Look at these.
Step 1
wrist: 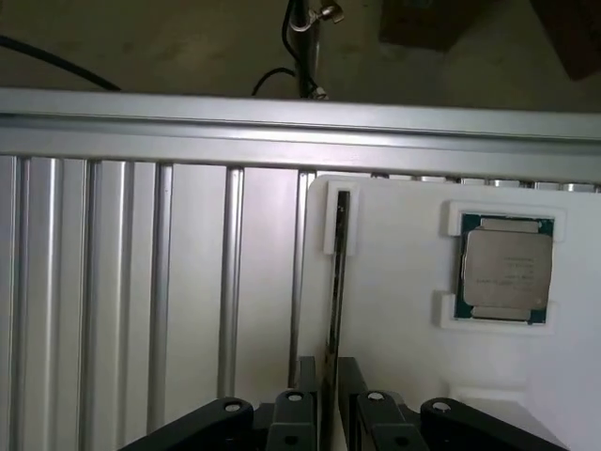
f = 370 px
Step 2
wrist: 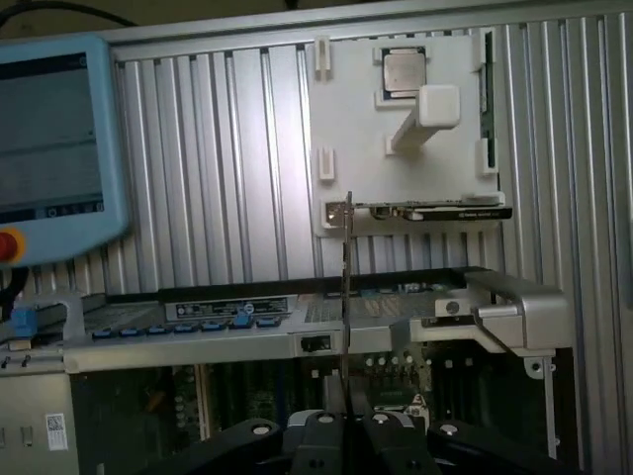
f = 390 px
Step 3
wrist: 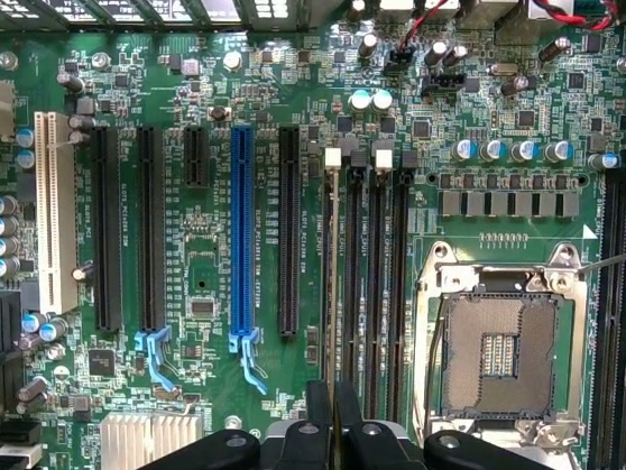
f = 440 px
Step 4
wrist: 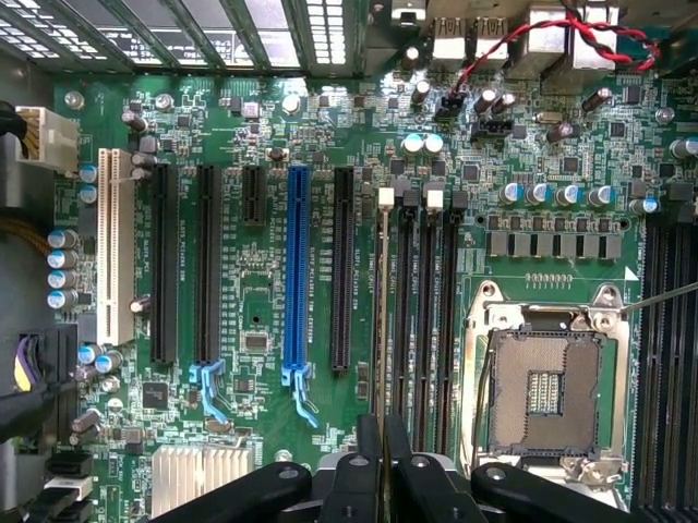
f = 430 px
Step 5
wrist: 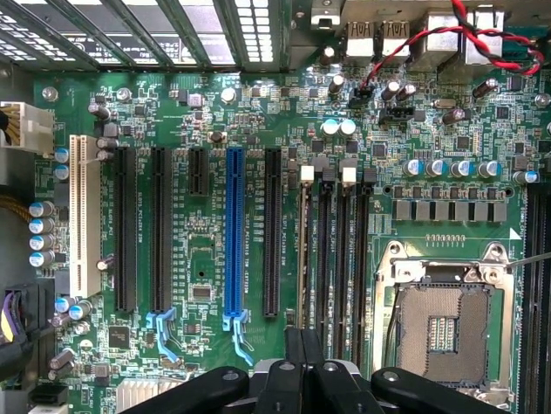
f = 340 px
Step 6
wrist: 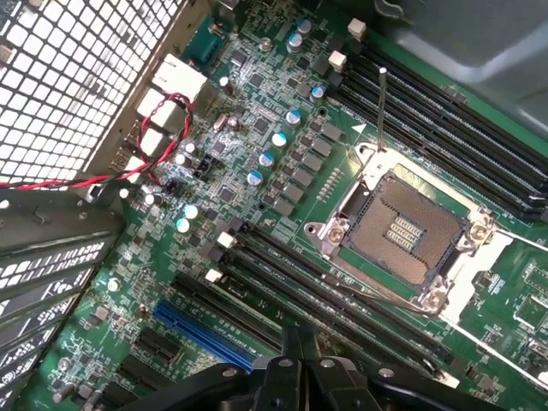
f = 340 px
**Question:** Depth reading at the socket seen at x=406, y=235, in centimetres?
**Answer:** 20.2 centimetres.

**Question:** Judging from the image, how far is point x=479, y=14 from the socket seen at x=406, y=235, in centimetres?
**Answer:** 11.7 centimetres.

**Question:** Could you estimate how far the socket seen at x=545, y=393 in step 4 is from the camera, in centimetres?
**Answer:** 20.0 centimetres.

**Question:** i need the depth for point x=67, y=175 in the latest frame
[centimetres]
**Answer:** 16.0 centimetres.

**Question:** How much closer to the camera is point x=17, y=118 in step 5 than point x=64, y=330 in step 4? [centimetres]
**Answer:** 2.6 centimetres.

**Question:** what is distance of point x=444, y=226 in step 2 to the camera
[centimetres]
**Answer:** 42.0 centimetres.

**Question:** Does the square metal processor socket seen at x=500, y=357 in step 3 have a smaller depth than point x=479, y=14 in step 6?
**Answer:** Nope.

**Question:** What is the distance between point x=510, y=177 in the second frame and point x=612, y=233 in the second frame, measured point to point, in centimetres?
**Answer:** 12.8 centimetres.

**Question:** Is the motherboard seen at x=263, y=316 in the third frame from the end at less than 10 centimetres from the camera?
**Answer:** Nope.

